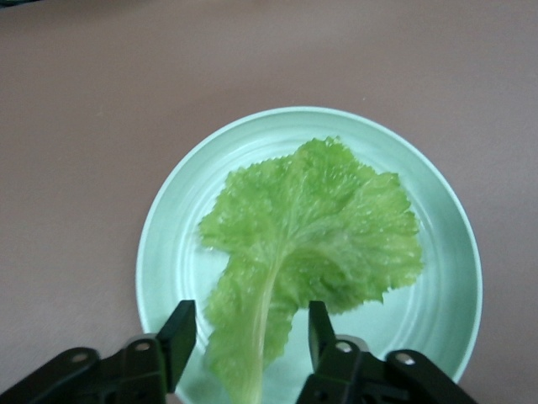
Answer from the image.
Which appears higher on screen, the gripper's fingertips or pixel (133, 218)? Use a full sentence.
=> Pixel (133, 218) is higher in the image.
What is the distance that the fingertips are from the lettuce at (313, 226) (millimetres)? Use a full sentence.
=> From the fingertips, the distance to the lettuce at (313, 226) comes to 67 mm.
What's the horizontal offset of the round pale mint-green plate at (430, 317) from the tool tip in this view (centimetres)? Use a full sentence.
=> The left/right gap between the gripper fingers and the round pale mint-green plate at (430, 317) measures 10.5 cm right.
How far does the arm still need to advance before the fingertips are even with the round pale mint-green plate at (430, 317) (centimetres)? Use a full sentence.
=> For the fingertips to be even with the round pale mint-green plate at (430, 317), the arm must advance 2.8 cm.
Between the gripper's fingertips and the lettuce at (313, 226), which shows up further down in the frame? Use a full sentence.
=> In the frame, the gripper's fingertips appear further down.
